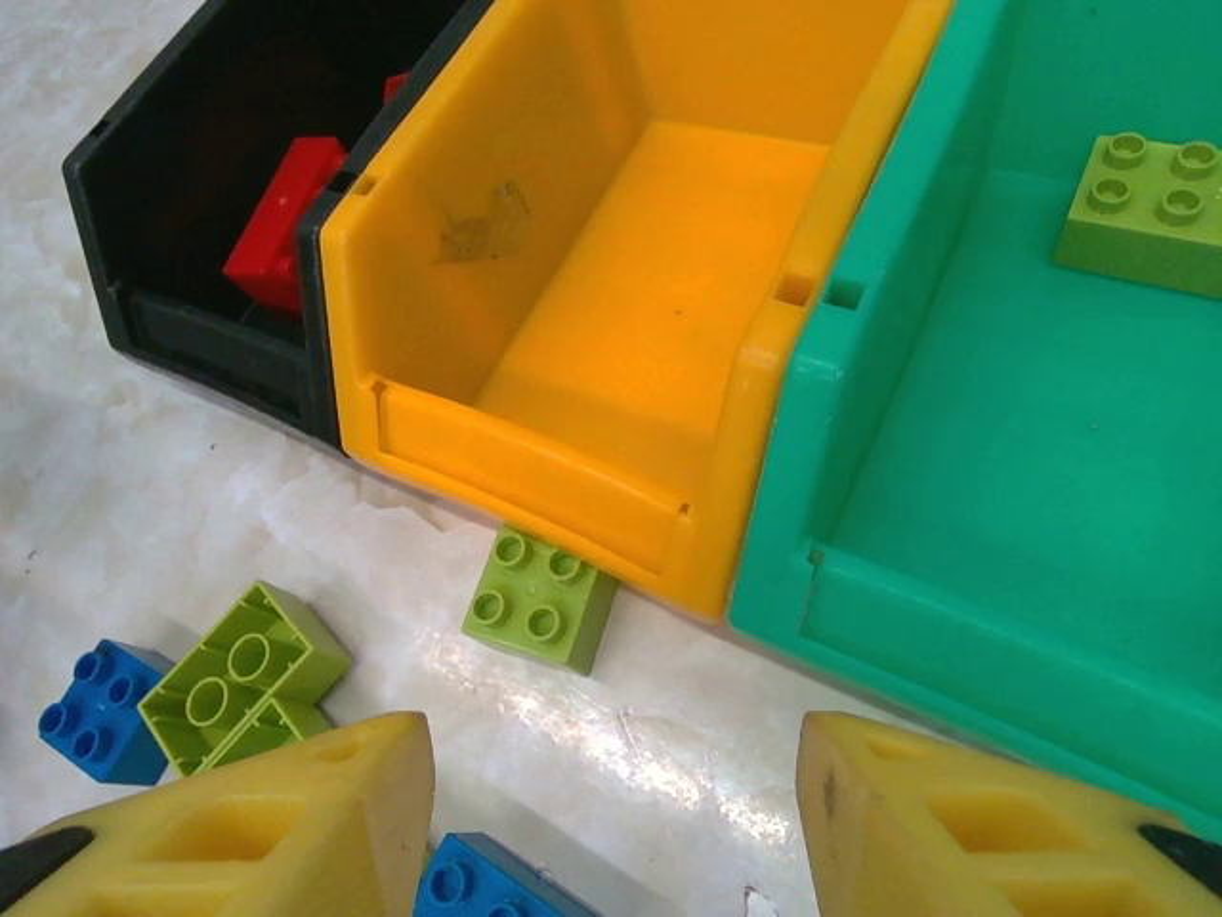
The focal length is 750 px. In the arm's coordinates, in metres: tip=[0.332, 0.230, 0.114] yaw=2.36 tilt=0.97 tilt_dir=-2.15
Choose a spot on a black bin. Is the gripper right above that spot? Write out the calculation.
Black bin: pixel (193, 316)
Where the gripper would land: (732, 804)
Gap right in the picture ≈ -0.154 m
Gap up in the picture ≈ 0.144 m
Picture right, in the arm's axes = (cos(yaw), sin(yaw)) = (cos(2.36), sin(2.36)) = (-0.710, 0.704)
Picture up, in the arm's axes = (-sin(yaw), cos(yaw)) = (-0.704, -0.710)
Move = gap right × picture right + gap up × picture up = -0.154 × (-0.710, 0.704) + 0.144 × (-0.704, -0.710) = (0.008, -0.211) m
Target = tip + move = (0.332, 0.230) + (0.008, -0.211) = (0.340, 0.019) m
Distance to move = √(0.008² + (-0.211)²) = 0.211 m
Lined up (within 0.02 m)? 0.211 ≥ 0.02, so no
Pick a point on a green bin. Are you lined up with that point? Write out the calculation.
Green bin: pixel (993, 497)
Where the gripper would land: (732, 804)
Gap right in the picture ≈ 0.074 m
Gap up in the picture ≈ 0.070 m
Picture right, in the arm's axes = (cos(yaw), sin(yaw)) = (cos(2.36), sin(2.36)) = (-0.710, 0.704)
Picture up, in the arm's axes = (-sin(yaw), cos(yaw)) = (-0.704, -0.710)
Move = gap right × picture right + gap up × picture up = 0.074 × (-0.710, 0.704) + 0.070 × (-0.704, -0.710) = (-0.102, 0.002) m
Target = tip + move = (0.332, 0.230) + (-0.102, 0.002) = (0.230, 0.232) m
Distance to move = √((-0.102)² + 0.002²) = 0.102 m
Lined up (within 0.02 m)? 0.102 ≥ 0.02, so no
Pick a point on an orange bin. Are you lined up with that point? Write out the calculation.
Orange bin: pixel (631, 230)
Where the gripper would land: (732, 804)
Gap right in the picture ≈ -0.019 m
Gap up in the picture ≈ 0.184 m
Picture right, in the arm's axes = (cos(yaw), sin(yaw)) = (cos(2.36), sin(2.36)) = (-0.710, 0.704)
Picture up, in the arm's axes = (-sin(yaw), cos(yaw)) = (-0.704, -0.710)
Move = gap right × picture right + gap up × picture up = -0.019 × (-0.710, 0.704) + 0.184 × (-0.704, -0.710) = (-0.116, -0.144) m
Target = tip + move = (0.332, 0.230) + (-0.116, -0.144) = (0.216, 0.086) m
Distance to move = √((-0.116)² + (-0.144)²) = 0.185 m
Lined up (within 0.02 m)? 0.185 ≥ 0.02, so no
